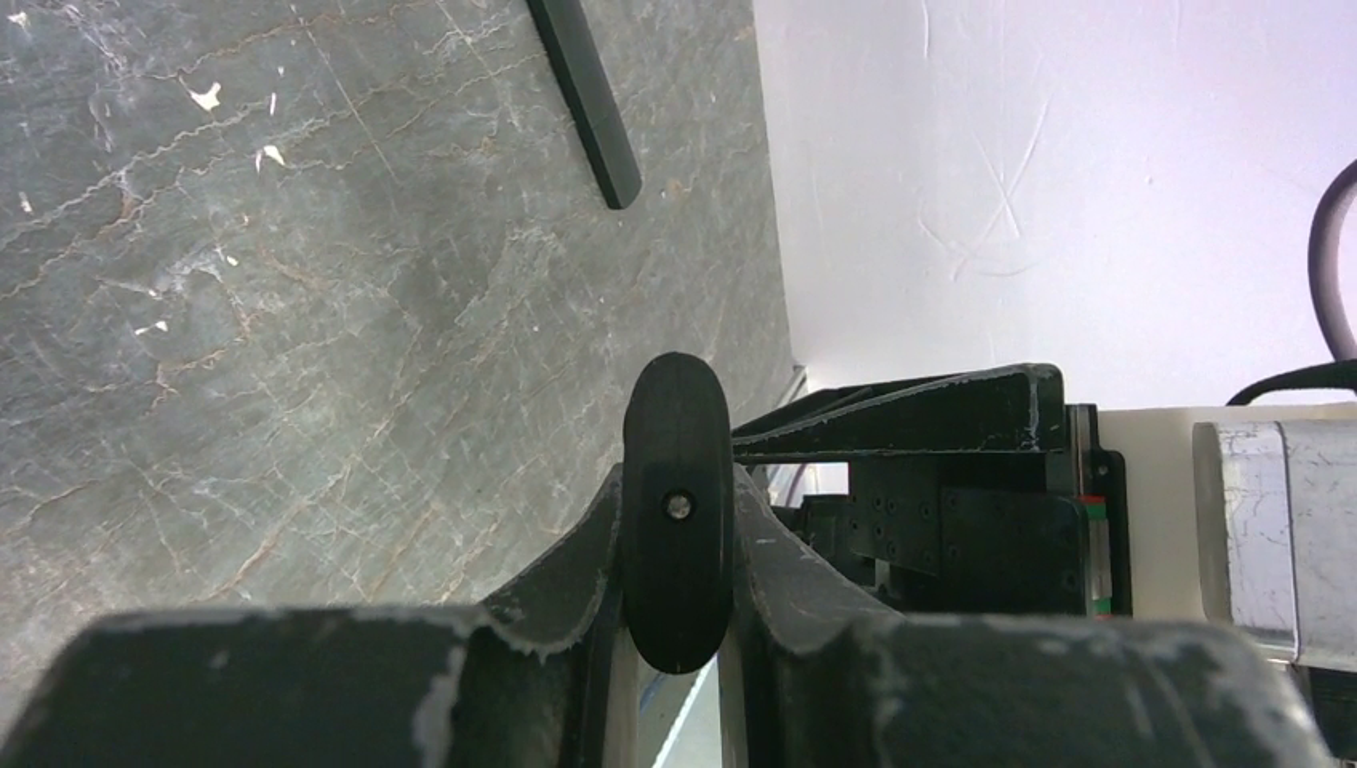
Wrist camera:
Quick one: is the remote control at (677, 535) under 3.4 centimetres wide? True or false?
True
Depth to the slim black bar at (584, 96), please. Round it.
40 centimetres
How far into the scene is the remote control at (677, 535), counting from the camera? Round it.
9 centimetres
